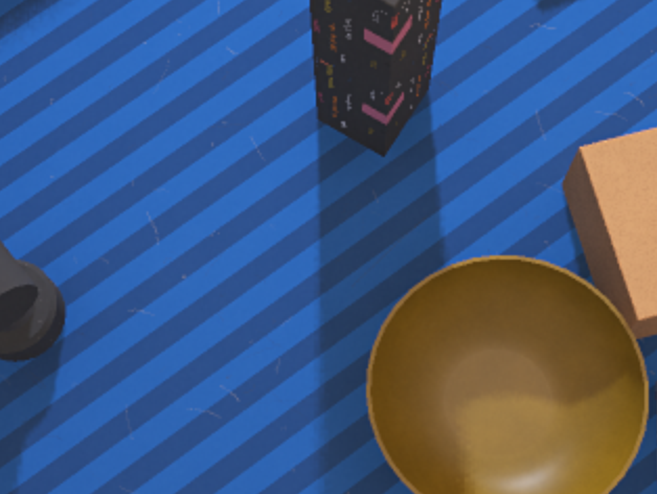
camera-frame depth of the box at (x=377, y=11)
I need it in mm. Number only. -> 692
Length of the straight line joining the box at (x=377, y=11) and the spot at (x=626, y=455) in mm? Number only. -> 342
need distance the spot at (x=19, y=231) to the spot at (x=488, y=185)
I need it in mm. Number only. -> 368
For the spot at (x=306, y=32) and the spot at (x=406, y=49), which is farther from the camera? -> spot at (x=306, y=32)
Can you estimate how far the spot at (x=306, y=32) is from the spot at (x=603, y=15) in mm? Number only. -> 240
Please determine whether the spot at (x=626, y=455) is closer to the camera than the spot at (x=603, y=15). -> Yep
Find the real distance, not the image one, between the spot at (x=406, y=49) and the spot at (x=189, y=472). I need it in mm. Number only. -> 339
